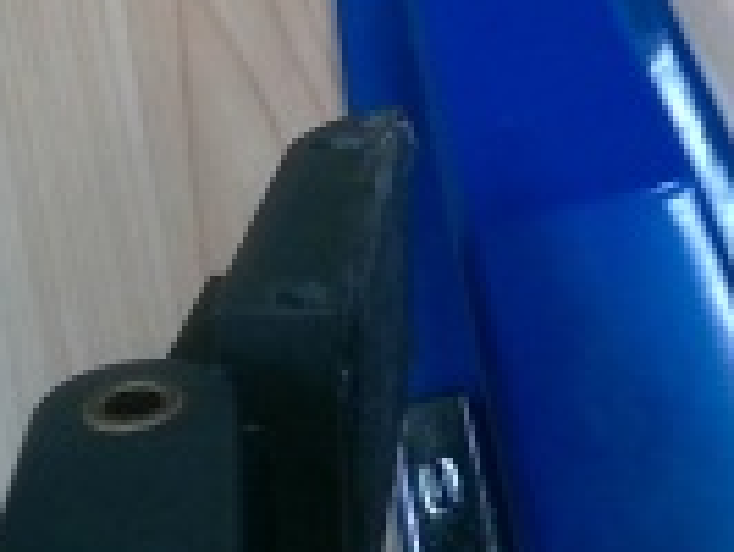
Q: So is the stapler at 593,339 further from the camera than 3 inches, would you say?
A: yep
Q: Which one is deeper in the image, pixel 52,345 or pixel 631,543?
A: pixel 52,345
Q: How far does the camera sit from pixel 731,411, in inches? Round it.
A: about 5 inches
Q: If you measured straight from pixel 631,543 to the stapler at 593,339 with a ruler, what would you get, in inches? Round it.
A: about 1 inch
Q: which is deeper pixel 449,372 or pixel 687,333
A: pixel 449,372
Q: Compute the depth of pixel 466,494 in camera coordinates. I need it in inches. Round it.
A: about 6 inches
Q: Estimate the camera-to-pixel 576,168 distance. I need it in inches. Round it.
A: about 6 inches
